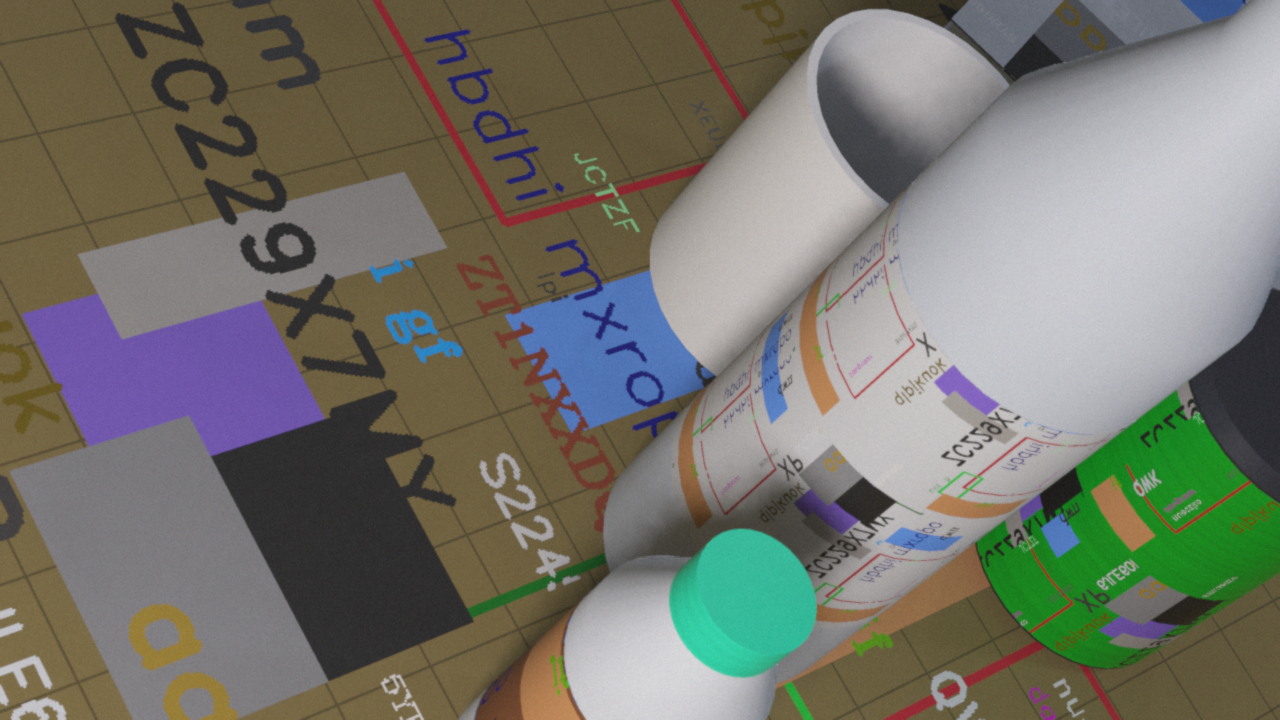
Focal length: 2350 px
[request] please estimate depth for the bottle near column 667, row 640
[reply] 516 mm
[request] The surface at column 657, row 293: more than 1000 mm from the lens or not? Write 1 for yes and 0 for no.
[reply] 0
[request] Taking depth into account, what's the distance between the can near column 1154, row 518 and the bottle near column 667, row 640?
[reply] 186 mm
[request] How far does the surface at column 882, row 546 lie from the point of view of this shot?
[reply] 574 mm
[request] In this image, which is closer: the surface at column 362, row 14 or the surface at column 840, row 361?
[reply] the surface at column 840, row 361
